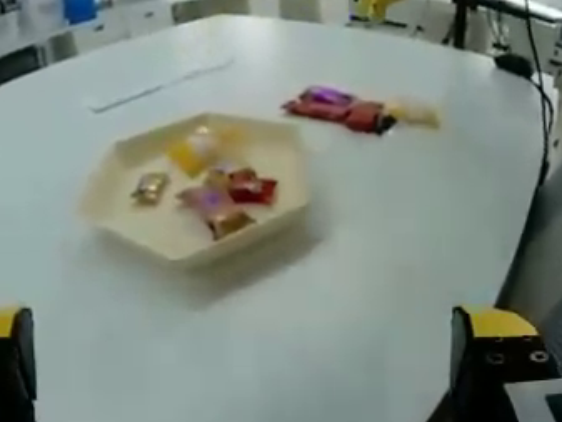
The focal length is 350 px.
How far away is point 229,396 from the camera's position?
6.85 inches

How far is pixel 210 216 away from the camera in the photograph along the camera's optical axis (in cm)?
25.7

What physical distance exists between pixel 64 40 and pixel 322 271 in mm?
2627

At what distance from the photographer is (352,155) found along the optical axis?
1.183 feet

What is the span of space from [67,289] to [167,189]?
0.13 m

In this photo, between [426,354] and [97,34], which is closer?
[426,354]

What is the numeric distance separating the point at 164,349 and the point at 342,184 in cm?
21.0

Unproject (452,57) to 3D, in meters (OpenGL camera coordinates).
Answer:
(0.393, 0.321, -0.664)

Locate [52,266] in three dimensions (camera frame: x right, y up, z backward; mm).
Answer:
(-184, -52, -244)

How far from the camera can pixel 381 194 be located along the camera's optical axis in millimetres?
308

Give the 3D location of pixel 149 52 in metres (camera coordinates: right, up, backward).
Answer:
(-0.341, 0.409, -0.807)

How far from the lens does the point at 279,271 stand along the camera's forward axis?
9.70 inches

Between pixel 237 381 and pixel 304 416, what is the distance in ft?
0.14

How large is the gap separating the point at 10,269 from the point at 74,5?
8.151 feet

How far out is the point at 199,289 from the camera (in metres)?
0.23

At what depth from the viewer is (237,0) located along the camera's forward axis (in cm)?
272.1

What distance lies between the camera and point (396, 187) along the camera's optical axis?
0.32 m

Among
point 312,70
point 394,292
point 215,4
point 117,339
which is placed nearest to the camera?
point 117,339

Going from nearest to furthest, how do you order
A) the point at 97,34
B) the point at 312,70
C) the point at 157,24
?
1. the point at 312,70
2. the point at 97,34
3. the point at 157,24

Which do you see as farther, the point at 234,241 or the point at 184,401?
the point at 234,241

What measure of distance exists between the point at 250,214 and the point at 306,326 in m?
0.11

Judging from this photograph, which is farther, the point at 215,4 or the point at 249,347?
the point at 215,4

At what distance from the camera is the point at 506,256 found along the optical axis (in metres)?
0.24
